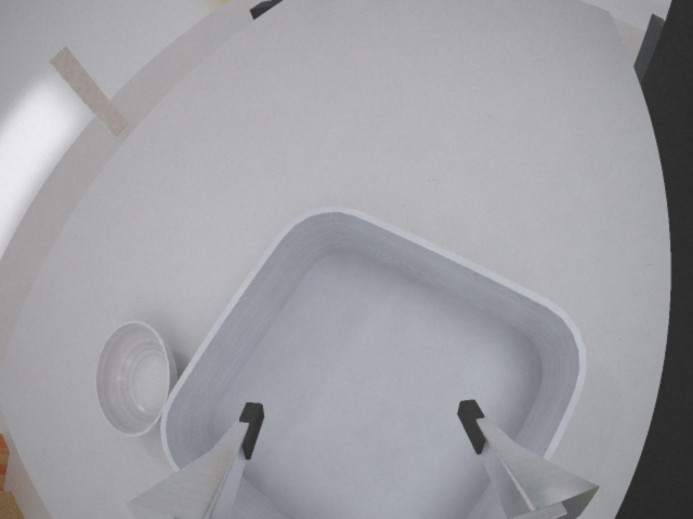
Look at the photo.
State the up/down offset of the point at (413, 187) from the gripper's pointing line in the tool frame. Roughly is fine.
4 inches up

Does the direction the gripper faces take it within 1 inch of the bin seen at (374, 375)?
nope

How far away from the fingertips is the bowl seen at (134, 378)? Roughly is fine.
approximately 14 inches

Check the distance from my fingertips to the point at (114, 354). Roughly is fine.
approximately 14 inches

Relative to the gripper, is the point at (413, 187) on the left?
nope

After going 5.7 inches forward, am I still short of the point at (413, 187)?
yep

